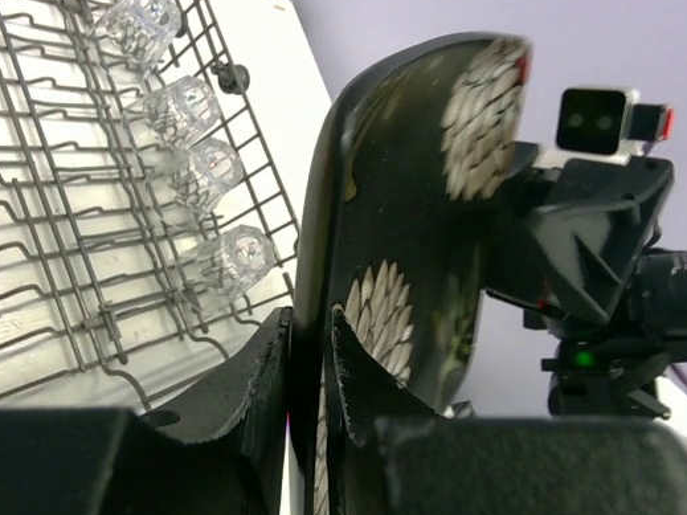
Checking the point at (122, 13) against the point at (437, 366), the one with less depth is the point at (437, 366).
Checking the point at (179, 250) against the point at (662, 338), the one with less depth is the point at (662, 338).
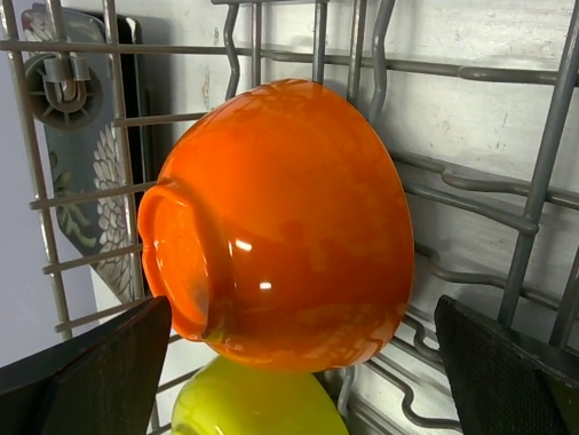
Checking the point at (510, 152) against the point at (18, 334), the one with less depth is the point at (510, 152).
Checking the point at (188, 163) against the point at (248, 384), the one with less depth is the point at (188, 163).
